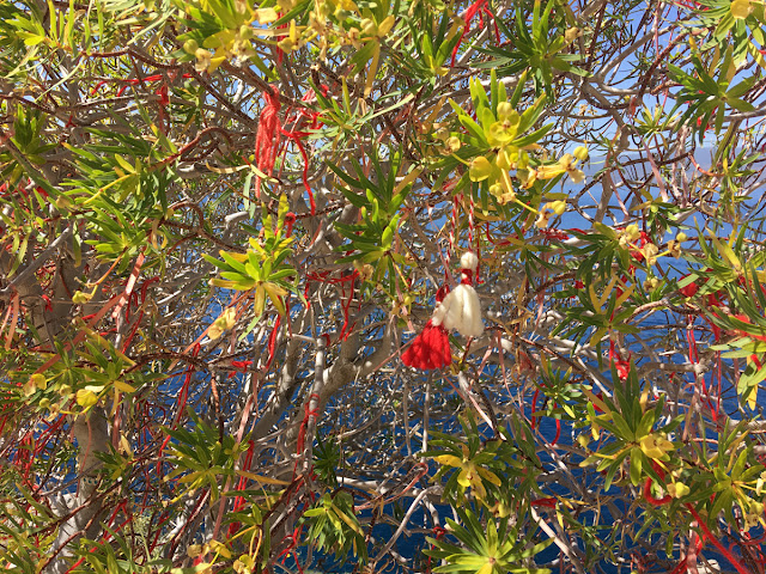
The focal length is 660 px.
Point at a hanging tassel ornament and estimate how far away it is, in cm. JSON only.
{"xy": [448, 319], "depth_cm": 46.4}
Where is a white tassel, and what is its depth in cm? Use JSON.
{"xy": [462, 304], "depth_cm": 45.6}
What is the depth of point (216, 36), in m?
0.411
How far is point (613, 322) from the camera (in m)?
0.567
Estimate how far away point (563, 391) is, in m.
0.647
